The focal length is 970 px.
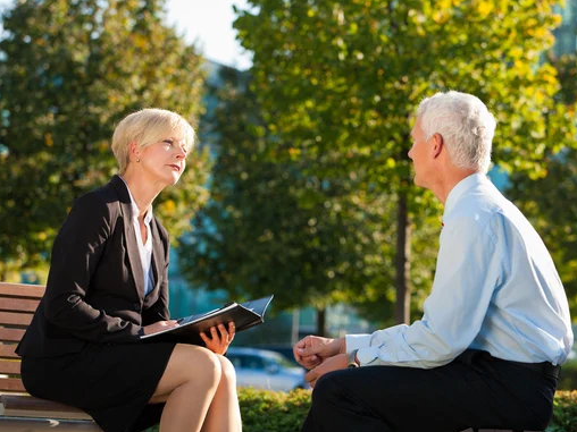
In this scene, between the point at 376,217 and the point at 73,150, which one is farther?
the point at 376,217

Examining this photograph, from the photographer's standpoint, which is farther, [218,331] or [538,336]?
[218,331]

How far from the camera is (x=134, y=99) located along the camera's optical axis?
1991cm

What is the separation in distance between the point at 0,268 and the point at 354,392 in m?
18.7

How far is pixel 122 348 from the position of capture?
162 inches

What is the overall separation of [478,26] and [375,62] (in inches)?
52.3

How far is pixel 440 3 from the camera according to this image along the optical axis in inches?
463

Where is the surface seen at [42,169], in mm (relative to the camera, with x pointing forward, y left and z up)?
(19484, 4923, 933)

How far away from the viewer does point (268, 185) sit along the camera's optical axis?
24151 mm

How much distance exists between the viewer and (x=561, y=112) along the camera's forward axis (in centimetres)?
1239

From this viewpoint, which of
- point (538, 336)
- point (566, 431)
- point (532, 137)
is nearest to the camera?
point (538, 336)

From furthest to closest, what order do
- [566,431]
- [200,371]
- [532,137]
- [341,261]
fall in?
[341,261], [532,137], [566,431], [200,371]

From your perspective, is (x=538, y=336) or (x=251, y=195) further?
(x=251, y=195)

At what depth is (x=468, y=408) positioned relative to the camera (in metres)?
3.44

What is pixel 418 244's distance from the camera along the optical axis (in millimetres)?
24827

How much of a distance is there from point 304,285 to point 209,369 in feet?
64.0

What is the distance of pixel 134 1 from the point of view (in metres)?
21.3

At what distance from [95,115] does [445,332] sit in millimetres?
16913

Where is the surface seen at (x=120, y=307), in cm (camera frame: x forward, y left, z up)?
(432, 75, -41)

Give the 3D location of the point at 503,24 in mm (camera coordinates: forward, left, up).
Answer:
(11721, -2611, 2329)

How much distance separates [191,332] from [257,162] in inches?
792

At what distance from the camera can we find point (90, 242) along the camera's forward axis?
4.11 meters

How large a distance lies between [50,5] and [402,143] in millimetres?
10997
